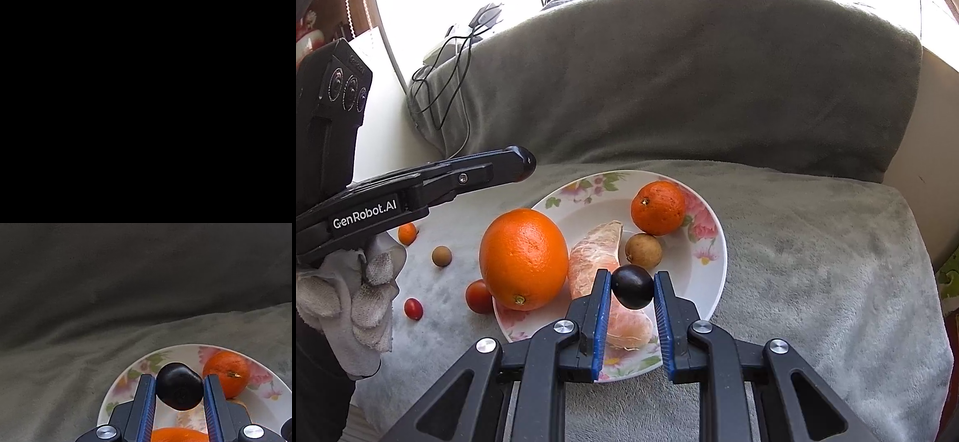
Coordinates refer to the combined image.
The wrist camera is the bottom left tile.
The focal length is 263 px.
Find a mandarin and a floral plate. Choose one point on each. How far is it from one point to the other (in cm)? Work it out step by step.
Mandarin: at (226, 373), depth ≈ 20.8 cm
Floral plate: at (281, 408), depth ≈ 21.8 cm
Gap across the image ≈ 6.8 cm
Depth gap = 21.8 - 20.8 = 1.0 cm
Total distance = sqrt(gap across the image^2 + depth gap^2) = sqrt(6.8^2 + 1.0^2) = 6.9 cm
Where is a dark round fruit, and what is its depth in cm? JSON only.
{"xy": [180, 396], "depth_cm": 11.8}
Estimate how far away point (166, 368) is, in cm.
12.1
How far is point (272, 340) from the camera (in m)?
0.321
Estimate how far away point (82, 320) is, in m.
0.267
